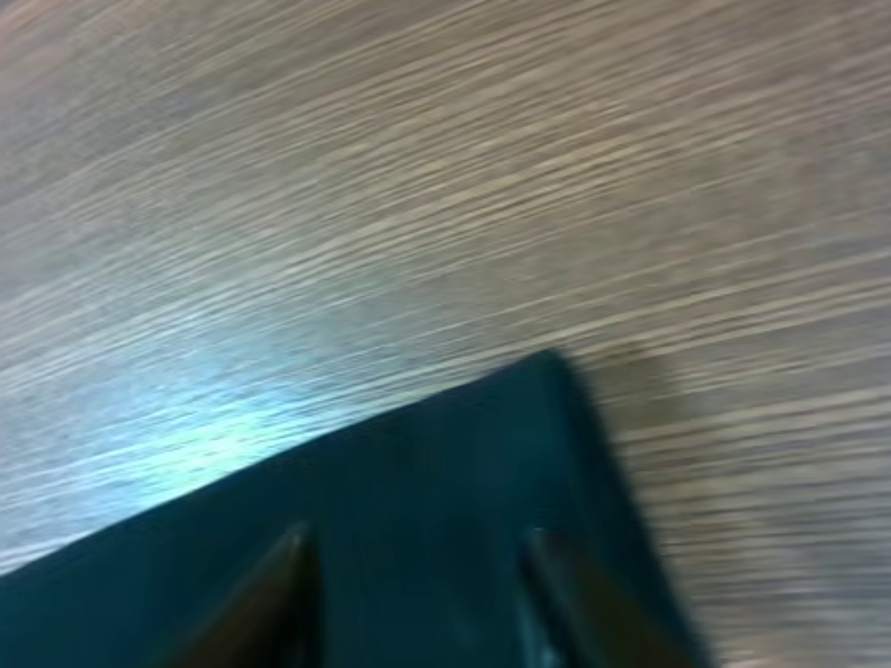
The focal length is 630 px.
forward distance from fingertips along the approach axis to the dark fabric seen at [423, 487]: 2.1 inches
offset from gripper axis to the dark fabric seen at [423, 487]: left: 0.1 inches / down: 1.2 inches
